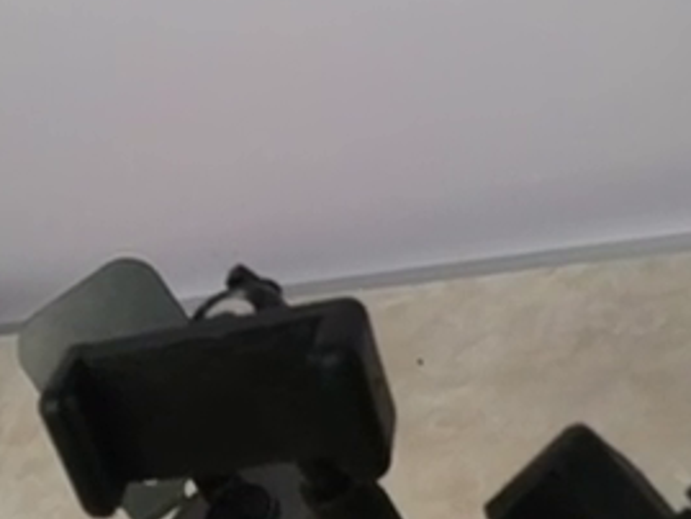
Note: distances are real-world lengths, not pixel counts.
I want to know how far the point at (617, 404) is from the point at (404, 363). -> 122 mm
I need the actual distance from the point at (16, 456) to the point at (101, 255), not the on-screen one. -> 150 mm
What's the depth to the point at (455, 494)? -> 541 mm
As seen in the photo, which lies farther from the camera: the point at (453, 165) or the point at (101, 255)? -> the point at (101, 255)
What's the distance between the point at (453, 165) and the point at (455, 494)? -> 192 mm
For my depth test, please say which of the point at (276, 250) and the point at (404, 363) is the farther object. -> the point at (276, 250)
